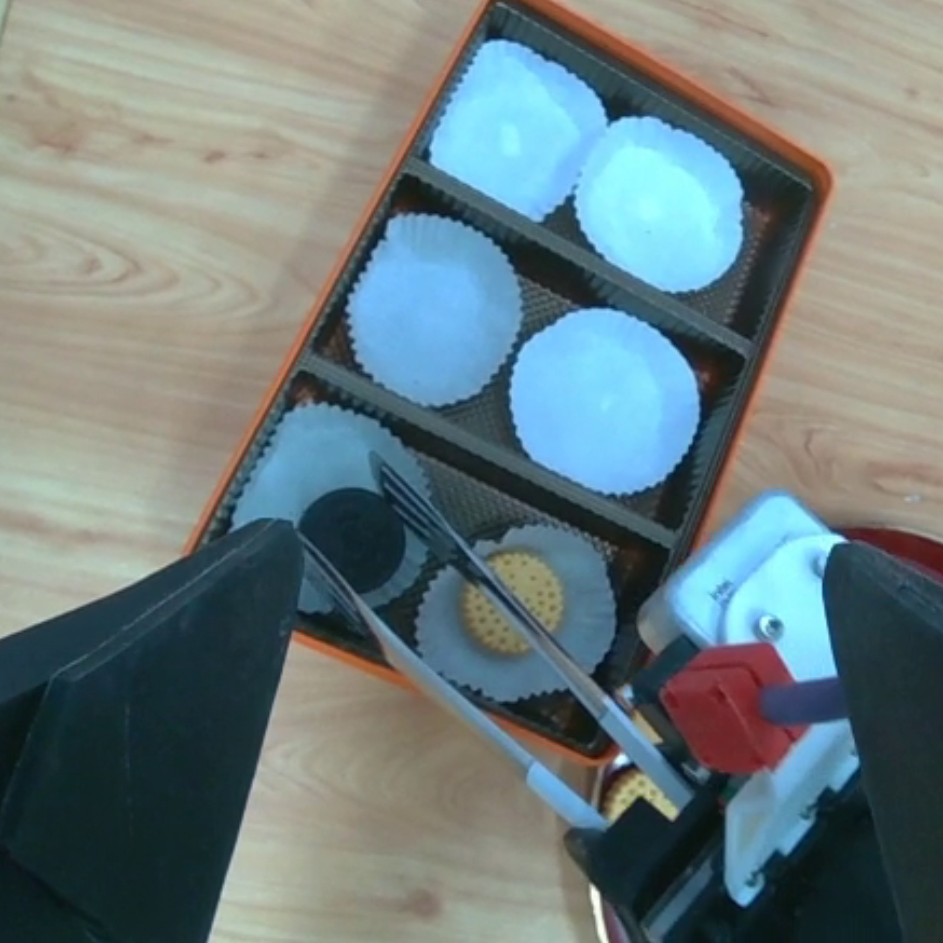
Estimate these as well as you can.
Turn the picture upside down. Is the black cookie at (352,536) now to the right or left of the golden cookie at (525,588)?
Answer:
right
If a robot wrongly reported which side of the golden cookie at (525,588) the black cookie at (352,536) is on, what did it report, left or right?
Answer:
right
